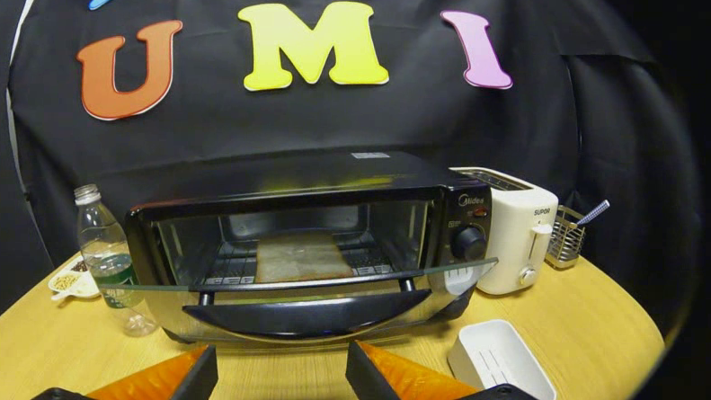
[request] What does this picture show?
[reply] A robot's orange-and-black gripper faces an open black toaster oven with a flat, pale slice inside, on a wooden table with a white toaster and a bottle beside it.
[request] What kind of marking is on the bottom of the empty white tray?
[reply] Parallel lines or slots
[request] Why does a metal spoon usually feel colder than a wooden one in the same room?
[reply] Metal conducts heat away from your hand faster than wood does.
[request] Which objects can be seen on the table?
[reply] Toaster oven, white toaster, plastic bottle, white tray, metal mesh holder, small white dish
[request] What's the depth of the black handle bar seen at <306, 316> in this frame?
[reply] 14.0 cm
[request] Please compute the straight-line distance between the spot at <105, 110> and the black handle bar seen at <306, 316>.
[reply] 75.4 cm
